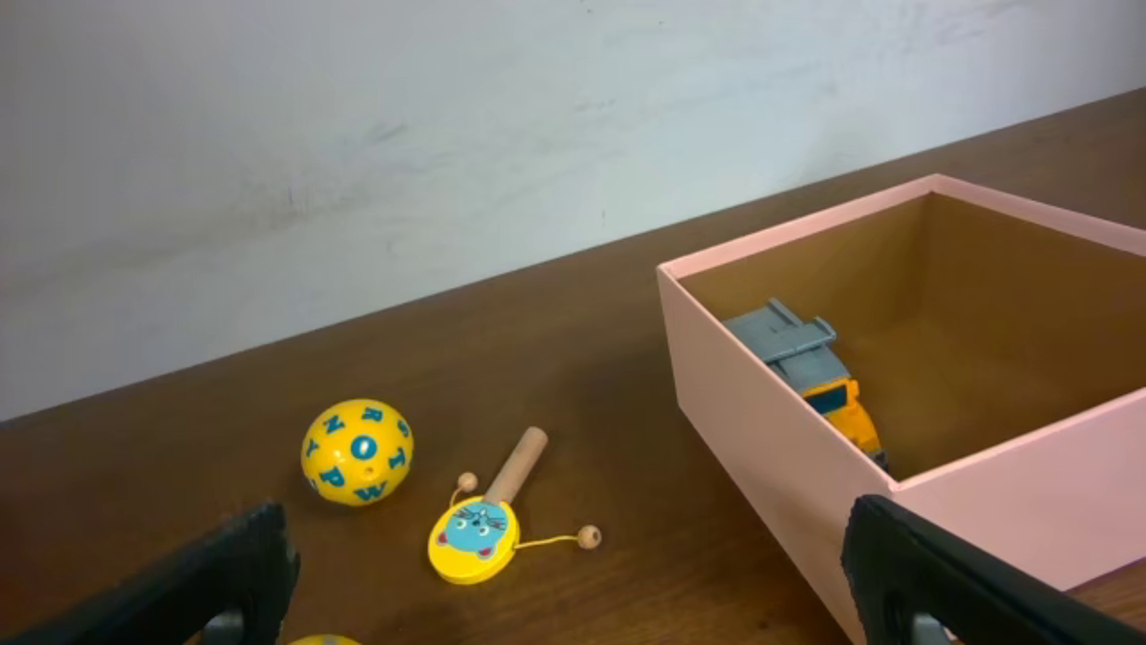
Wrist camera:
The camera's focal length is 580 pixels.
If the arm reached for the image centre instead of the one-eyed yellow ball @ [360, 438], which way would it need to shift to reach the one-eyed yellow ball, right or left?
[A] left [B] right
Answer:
[A]
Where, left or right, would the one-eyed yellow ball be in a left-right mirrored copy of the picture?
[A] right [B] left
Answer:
[A]
